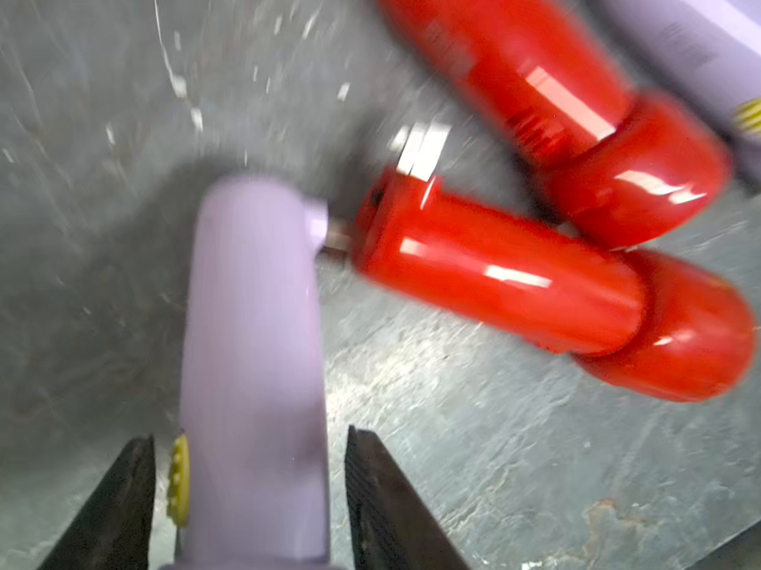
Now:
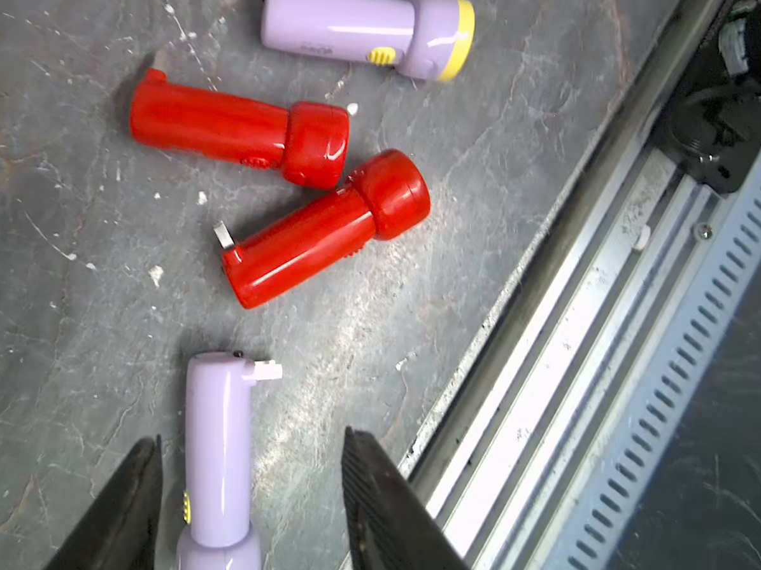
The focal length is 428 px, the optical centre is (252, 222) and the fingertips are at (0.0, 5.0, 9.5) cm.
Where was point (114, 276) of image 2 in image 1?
[221, 159]
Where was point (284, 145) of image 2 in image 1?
[604, 137]
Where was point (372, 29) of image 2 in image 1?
out of view
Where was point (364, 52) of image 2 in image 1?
[749, 96]
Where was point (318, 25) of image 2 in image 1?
[718, 13]
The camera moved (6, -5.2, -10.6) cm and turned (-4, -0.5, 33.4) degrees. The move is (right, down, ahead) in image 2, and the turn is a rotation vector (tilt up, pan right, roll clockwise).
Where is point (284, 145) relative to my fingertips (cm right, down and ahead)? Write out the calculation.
In image 1: (604, 137)
Lens distortion: small
With the camera's turn undone = (604, 137) rotated by (4, 0.5, -33.4) degrees = (504, -83)
Shift in y = -83 - 145 = -228 px
Pixels from centre = -83 - 222 = -305 px
Depth = (focal length · move down - pixels from centre · move ahead) / shift = (428 · (-5.2) - (-305) · (-10.6)) / (-228) = (-2225.6 - 3233) / (-228) = -5458.6 / (-228) = 23.9 cm
Right of the camera ≈ 1.8 cm
Down from the camera ≈ -4.0 cm
From the fingertips = (right, down, depth) - fingertips = (1.8, -4.0, 23.9) - (0.0, 5.0, 9.5) = (1.8, -9.0, 14.4) cm
Would the fingertips close on that exact spot? no
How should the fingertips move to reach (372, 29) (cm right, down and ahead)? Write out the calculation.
In image 1: out of view, so can't triangulate
Depth ≈ 24.6 cm
Right of the camera ≈ 6.9 cm
Down from the camera ≈ -10.4 cm
From the fingertips = (right, down, depth) - fingertips = (6.9, -10.4, 24.6) - (0.0, 5.0, 9.5) = (6.9, -15.4, 15.1) cm
Would the fingertips close on that exact spot? no
